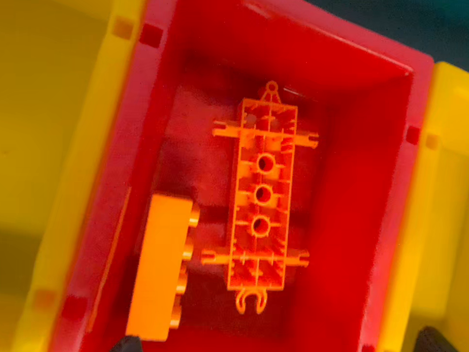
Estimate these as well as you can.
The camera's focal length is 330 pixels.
With respect to the fingertips, the red container at <229, 33> shows up on the left side of the frame.
The red container at <229, 33> reaches the orange lego at <258, 256> after moving, by the camera's directions, 1.3 cm to the right, 10.1 cm down and 0.9 cm forward.
